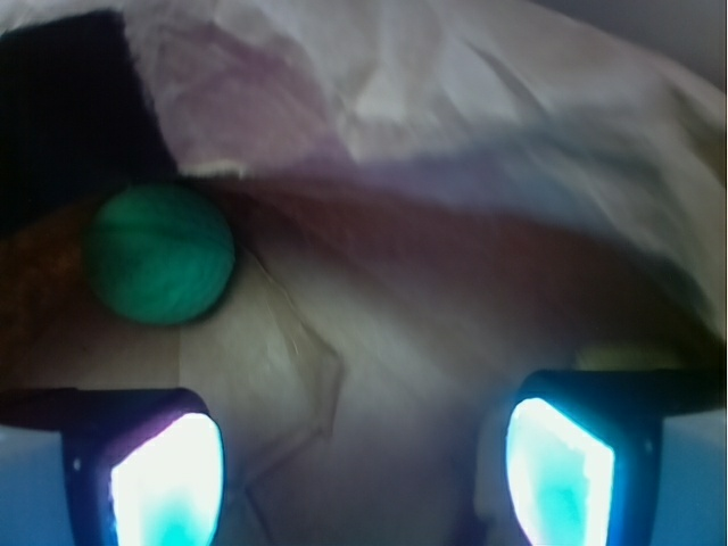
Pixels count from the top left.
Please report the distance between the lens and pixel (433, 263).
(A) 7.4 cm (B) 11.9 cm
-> B
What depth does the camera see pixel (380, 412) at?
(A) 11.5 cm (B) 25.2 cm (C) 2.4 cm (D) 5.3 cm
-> A
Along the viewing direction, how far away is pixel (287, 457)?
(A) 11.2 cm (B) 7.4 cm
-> A
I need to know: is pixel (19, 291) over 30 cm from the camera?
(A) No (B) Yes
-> A
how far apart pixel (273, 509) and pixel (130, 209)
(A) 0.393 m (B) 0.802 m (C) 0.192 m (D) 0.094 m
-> D
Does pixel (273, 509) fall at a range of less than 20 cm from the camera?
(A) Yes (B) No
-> A
